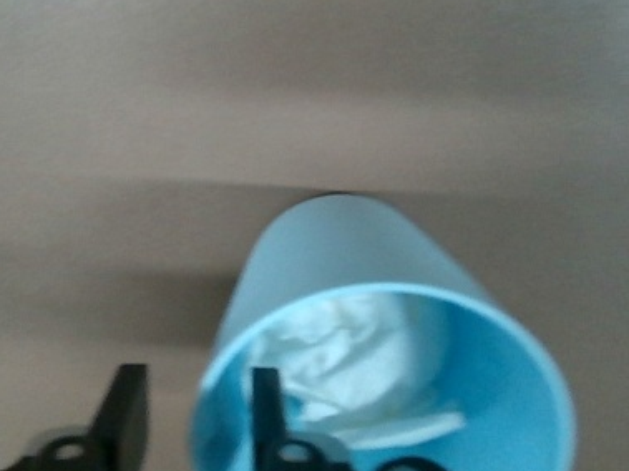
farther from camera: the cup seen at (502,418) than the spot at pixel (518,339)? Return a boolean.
True

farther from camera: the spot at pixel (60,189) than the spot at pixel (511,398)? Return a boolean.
True

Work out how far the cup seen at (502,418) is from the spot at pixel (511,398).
About 0.7 centimetres.

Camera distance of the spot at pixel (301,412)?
About 18.0 centimetres.

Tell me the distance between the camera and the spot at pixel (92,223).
About 19.9 centimetres.

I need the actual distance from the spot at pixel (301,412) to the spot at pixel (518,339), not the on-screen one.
About 6.7 centimetres.

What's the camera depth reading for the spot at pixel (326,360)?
About 18.3 centimetres.

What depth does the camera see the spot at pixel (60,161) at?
About 19.1 centimetres.

